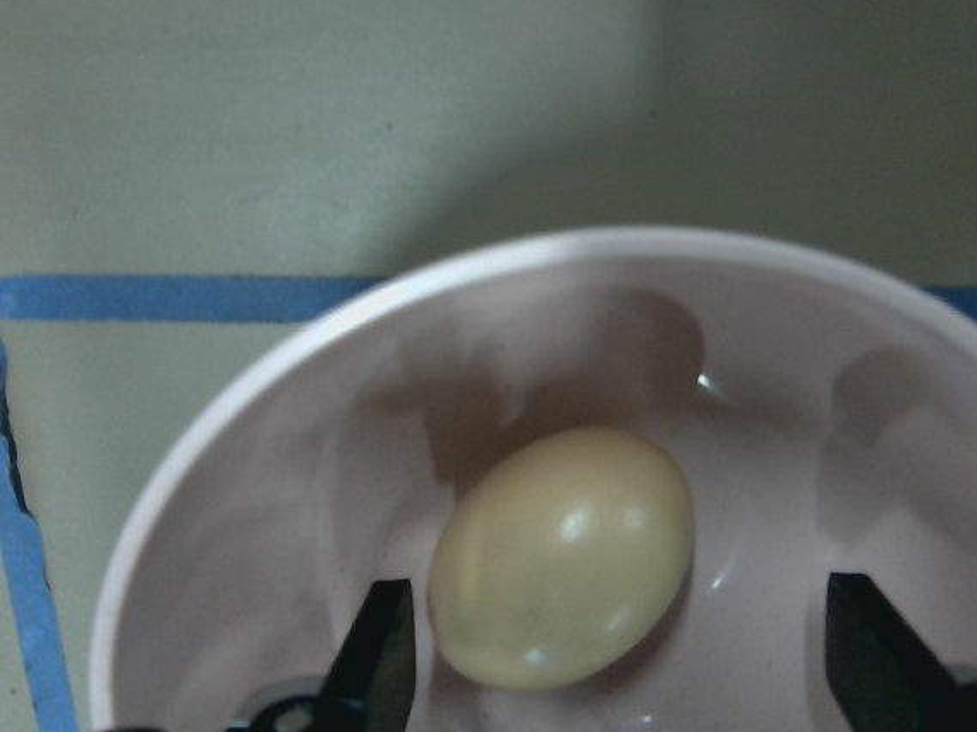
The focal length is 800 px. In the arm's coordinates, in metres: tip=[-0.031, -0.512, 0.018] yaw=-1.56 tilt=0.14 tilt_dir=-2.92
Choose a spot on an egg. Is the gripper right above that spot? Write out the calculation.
Egg: at (562, 579)
Going straight down, the gripper lands at: (615, 608)
Gap right in the picture ≈ -0.011 m
Gap up in the picture ≈ 0.016 m
Picture right, in the arm's axes = (cos(yaw), sin(yaw)) = (cos(-1.56), sin(-1.56)) = (0.011, -1.000)
Picture up, in the arm's axes = (-sin(yaw), cos(yaw)) = (1.000, 0.011)
Move = gap right * picture right + gap up * picture up = -0.011 * (0.011, -1.000) + 0.016 * (1.000, 0.011) = (0.016, 0.011) m
Goal = tip + move = (-0.031, -0.512) + (0.016, 0.011) = (-0.015, -0.501) m
Length of the move = sqrt(0.016^2 + 0.011^2) = 0.019 m
Lined up (within 0.02 m)? 0.019 < 0.02, so yes
